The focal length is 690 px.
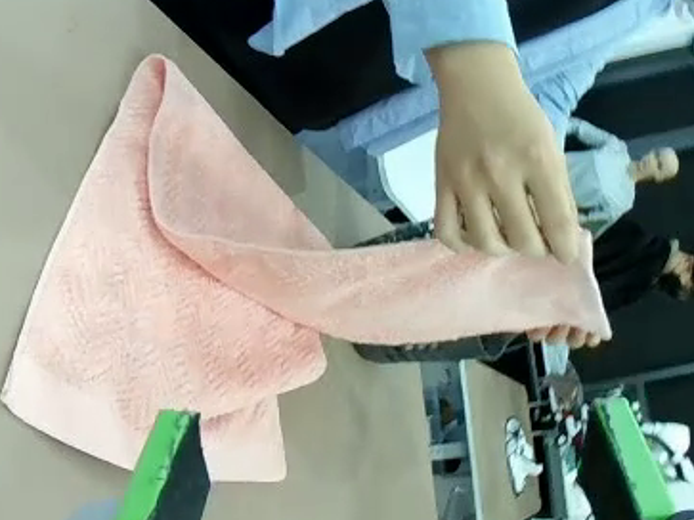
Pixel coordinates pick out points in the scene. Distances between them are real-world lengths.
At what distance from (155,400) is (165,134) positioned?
0.261 metres

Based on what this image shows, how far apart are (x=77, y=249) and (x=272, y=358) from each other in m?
0.293

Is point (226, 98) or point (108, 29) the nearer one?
point (108, 29)

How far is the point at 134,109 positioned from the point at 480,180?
340mm

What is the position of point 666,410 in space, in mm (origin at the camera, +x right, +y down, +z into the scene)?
(2253, 1094, 4503)

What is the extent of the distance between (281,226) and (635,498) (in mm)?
777

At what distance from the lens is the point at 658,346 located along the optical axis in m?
4.649

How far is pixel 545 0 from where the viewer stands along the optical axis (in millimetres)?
765

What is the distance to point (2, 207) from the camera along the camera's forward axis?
461mm

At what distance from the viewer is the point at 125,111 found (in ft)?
2.020

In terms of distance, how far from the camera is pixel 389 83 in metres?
0.905

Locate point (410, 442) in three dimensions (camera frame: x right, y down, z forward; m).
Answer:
(0.107, 0.318, 1.175)

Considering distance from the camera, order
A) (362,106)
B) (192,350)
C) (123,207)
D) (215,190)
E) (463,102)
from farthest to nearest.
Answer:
(362,106), (215,190), (192,350), (123,207), (463,102)

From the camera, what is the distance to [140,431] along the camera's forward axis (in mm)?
554

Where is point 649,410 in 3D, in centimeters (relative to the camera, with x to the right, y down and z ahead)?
(213.9, 109.6, 455.9)

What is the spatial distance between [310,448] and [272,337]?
0.158 meters

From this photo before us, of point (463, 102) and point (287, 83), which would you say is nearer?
point (463, 102)

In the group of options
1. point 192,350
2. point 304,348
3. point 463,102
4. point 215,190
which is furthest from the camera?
point 304,348

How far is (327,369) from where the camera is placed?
0.931 m

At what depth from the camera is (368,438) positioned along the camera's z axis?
39.53 inches

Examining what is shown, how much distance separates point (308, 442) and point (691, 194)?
4905mm

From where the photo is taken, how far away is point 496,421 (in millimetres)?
2384

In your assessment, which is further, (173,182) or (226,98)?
(226,98)
